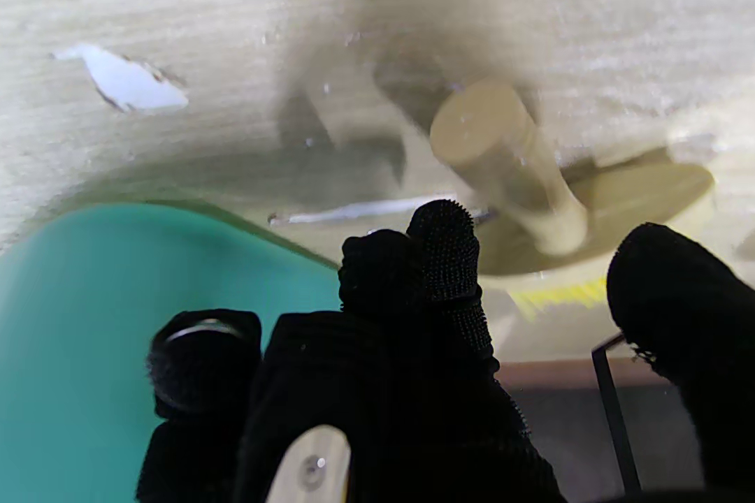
To fit around the brush handle, the fingers should spread 19 mm.
